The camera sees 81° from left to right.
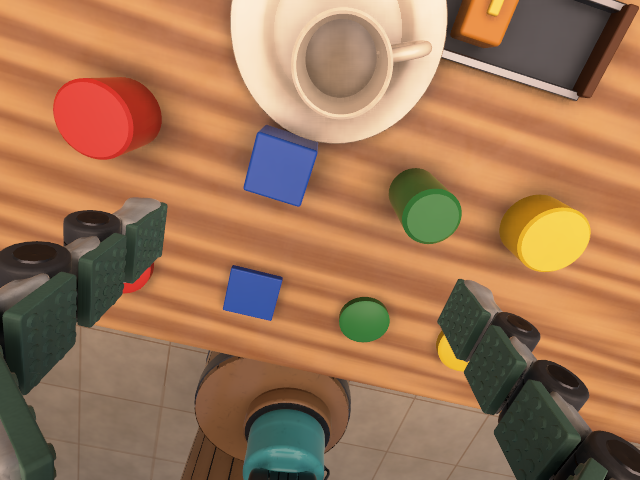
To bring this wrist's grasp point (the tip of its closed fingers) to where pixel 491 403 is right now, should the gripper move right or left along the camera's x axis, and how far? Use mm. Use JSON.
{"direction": "right", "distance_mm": 56}

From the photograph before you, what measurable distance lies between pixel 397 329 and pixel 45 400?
2119 mm

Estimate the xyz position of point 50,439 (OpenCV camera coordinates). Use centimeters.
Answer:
(-143.0, 105.8, 198.2)

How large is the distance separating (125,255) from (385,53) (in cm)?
26.0

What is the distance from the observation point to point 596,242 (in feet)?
1.478

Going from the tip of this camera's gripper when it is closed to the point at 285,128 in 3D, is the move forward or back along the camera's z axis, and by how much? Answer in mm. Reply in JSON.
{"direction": "forward", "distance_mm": 241}

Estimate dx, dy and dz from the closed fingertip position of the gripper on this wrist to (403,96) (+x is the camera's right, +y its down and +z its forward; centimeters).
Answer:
(8.6, -15.3, 22.2)

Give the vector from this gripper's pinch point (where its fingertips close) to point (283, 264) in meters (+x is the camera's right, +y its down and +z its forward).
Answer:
(-0.042, 0.020, 0.317)

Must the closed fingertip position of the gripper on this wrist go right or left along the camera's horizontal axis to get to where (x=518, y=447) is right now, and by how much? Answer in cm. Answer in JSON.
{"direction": "right", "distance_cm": 5.6}

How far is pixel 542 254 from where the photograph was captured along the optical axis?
40.4cm

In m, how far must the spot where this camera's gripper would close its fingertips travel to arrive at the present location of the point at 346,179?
0.285

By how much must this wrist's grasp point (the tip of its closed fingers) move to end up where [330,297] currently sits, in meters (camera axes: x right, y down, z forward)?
(0.017, 0.064, 0.336)

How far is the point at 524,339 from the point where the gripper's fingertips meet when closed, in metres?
0.078

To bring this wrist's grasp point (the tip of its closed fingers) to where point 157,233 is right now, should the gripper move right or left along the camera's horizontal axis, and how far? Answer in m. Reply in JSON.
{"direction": "left", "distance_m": 0.055}

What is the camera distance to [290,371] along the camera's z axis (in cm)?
81.3

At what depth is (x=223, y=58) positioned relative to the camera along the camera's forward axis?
0.371 m

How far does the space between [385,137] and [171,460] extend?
89.84 inches

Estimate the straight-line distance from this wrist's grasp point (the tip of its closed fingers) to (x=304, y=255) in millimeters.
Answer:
312

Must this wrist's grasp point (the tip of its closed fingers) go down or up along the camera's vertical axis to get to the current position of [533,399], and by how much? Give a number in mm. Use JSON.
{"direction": "down", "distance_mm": 31}

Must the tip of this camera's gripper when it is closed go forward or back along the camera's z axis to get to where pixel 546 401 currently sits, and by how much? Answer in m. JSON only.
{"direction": "back", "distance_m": 0.054}
